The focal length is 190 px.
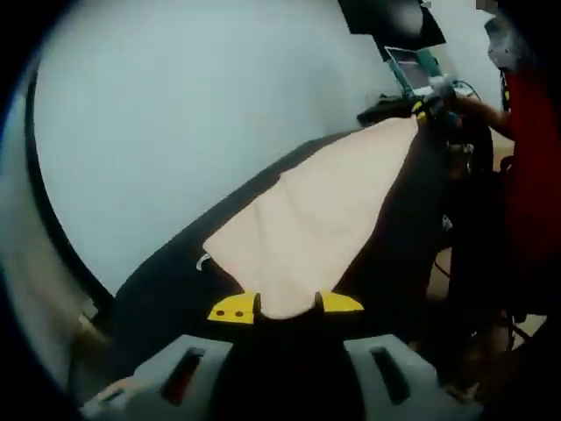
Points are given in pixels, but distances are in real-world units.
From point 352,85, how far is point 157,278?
5.785 feet

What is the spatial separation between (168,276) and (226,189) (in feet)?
1.47

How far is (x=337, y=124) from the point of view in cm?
114.5

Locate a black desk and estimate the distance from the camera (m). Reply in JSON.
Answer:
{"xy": [175, 263], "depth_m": 0.385}

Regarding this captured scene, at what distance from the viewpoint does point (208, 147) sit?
650 millimetres

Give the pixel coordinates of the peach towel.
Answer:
(324, 201)

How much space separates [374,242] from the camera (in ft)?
0.64

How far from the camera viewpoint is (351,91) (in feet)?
4.04

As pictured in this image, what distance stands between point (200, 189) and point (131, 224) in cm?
29.8

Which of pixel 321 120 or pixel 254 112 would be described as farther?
pixel 321 120

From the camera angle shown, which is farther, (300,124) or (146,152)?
(300,124)

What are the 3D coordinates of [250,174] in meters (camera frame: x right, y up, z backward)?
(-0.151, 0.160, -0.785)

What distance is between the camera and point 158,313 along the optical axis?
0.791ft

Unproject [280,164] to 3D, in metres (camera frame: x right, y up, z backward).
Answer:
(-0.018, 0.192, -0.736)

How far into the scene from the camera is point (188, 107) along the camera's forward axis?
0.57 meters

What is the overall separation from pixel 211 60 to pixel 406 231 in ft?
3.04

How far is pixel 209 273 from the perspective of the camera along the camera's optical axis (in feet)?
0.95

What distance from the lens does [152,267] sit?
17.23 inches

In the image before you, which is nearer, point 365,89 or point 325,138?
point 325,138
